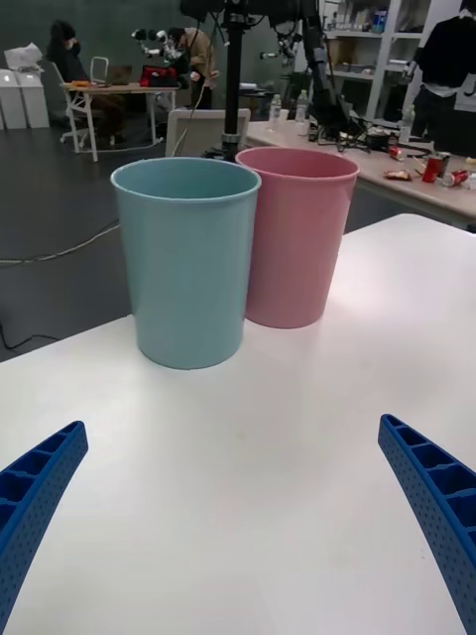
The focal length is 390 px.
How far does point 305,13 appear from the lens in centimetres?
80.7

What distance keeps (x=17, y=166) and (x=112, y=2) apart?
3316mm

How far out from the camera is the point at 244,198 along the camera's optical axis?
39.3 centimetres

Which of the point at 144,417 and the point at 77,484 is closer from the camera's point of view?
the point at 77,484

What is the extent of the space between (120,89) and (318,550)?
4826mm

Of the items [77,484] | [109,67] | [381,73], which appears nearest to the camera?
[77,484]

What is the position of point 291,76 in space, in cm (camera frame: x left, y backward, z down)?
(-99.7, -698.6, -439.4)

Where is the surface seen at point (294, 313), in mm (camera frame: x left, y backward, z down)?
(-84, -565, -9)

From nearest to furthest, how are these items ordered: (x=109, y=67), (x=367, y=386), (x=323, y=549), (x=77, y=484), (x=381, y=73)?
(x=323, y=549)
(x=77, y=484)
(x=367, y=386)
(x=109, y=67)
(x=381, y=73)

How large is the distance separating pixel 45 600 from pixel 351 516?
251mm

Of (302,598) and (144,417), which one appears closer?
(302,598)

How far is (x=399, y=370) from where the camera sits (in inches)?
20.08

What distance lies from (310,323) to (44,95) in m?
6.28

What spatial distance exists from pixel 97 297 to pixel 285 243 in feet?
6.13

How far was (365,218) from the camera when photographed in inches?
132.57

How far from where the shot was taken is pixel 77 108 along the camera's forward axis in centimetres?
418.7

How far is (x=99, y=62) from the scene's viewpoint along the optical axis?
217.95 inches

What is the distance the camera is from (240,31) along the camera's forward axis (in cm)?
82.7

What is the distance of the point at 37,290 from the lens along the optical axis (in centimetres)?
219.3

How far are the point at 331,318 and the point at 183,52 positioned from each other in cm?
576.8

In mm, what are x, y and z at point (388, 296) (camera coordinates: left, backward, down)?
(-265, -674, -40)

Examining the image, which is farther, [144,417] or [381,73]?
[381,73]

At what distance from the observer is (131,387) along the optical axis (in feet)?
1.53
